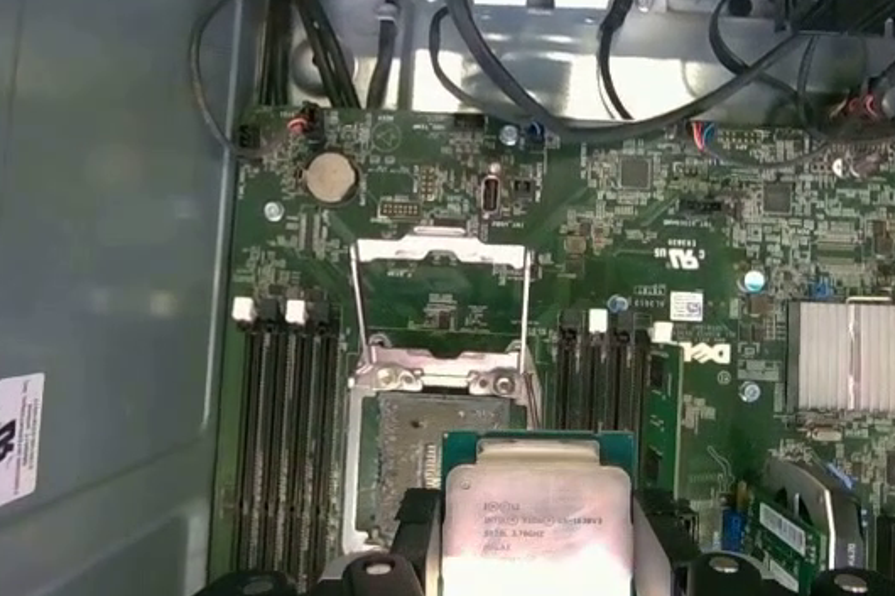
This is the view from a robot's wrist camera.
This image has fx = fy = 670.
the coin cell battery at (328, 174) aperture needed: 2.2 cm
the finned heatsink at (850, 358) z-depth: 25.5 cm
distance from camera to the coin cell battery at (328, 174): 26.7 cm
